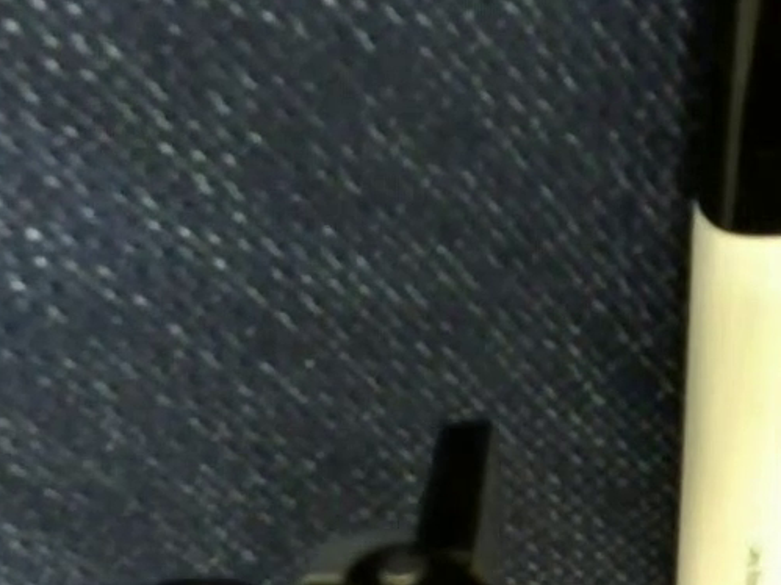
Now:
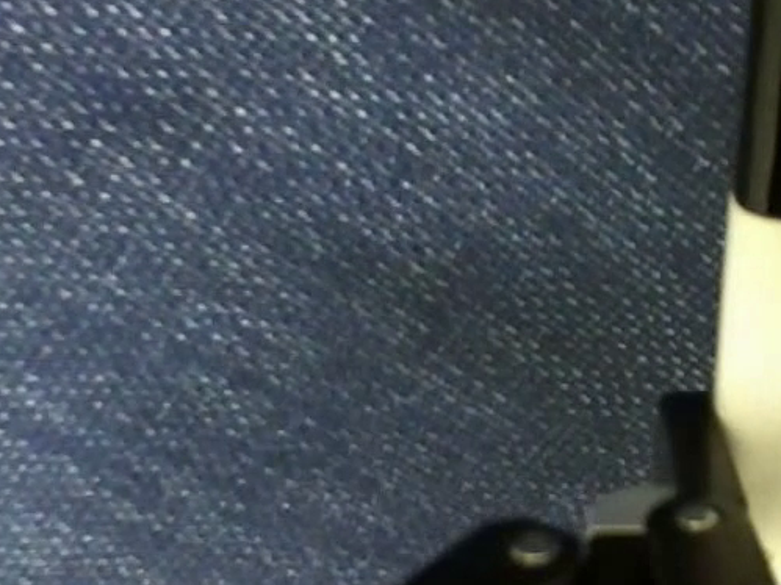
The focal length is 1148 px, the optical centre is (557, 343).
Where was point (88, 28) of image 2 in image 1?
out of view
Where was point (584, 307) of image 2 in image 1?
hidden
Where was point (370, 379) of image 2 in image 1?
out of view
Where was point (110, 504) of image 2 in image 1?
out of view
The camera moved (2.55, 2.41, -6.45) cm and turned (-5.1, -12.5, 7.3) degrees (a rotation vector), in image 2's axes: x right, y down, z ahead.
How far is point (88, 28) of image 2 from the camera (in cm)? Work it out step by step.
Match in image 1: out of view, so can't triangulate
Depth by eye ≈ 21.4 cm
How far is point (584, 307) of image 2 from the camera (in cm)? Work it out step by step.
Match in image 1: hidden, so can't triangulate
Depth by eye ≈ 25.3 cm
